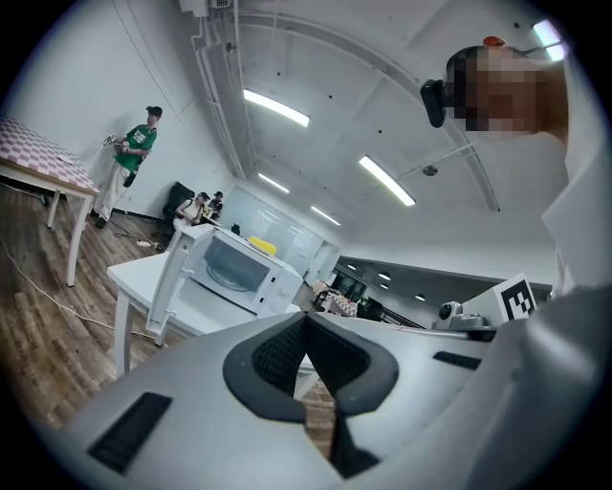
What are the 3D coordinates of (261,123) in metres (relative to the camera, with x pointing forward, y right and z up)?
(3.302, -1.205, 3.306)

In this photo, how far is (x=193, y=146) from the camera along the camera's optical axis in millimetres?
2578

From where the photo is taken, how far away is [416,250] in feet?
9.614

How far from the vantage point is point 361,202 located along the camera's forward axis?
4593 millimetres

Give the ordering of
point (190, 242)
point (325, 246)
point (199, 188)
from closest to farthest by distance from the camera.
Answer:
point (190, 242), point (199, 188), point (325, 246)

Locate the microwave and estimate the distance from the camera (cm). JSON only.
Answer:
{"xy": [239, 274], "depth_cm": 77.9}

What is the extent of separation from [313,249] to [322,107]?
4.693 metres

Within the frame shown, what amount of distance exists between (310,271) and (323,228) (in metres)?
1.863

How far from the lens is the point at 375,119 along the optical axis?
1.877 meters

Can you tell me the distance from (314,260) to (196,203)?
455.6 cm

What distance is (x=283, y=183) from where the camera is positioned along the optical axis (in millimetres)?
5541

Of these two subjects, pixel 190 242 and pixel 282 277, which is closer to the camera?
pixel 190 242

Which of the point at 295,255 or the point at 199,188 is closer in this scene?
the point at 199,188

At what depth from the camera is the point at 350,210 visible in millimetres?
5465

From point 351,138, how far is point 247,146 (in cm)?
362.0

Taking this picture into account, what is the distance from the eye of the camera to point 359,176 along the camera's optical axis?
354.9 centimetres

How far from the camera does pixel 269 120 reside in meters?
3.053

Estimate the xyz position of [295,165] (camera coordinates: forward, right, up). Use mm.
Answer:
(4625, -326, 2637)
